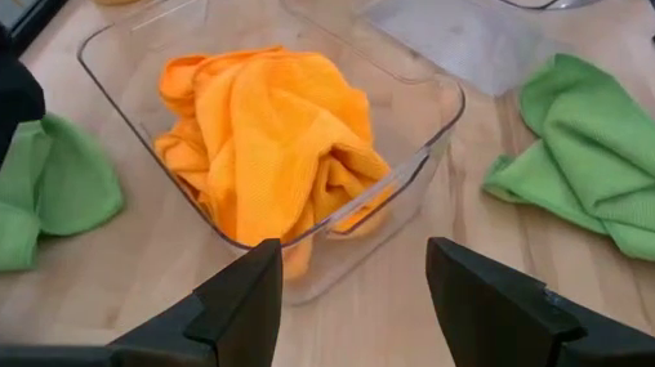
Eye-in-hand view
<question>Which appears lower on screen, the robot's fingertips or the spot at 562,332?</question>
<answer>In the 2D image, the spot at 562,332 appears lower than the robot's fingertips.</answer>
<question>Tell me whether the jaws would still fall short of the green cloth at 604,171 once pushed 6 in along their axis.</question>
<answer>yes</answer>
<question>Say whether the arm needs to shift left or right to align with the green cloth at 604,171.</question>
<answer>That's right.</answer>
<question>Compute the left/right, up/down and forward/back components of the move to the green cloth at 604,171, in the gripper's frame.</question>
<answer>Move the gripper 7.7 in right, 1.3 in down and 7.3 in forward.</answer>
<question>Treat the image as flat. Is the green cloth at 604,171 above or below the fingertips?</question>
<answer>The green cloth at 604,171 appears above the fingertips in the image.</answer>
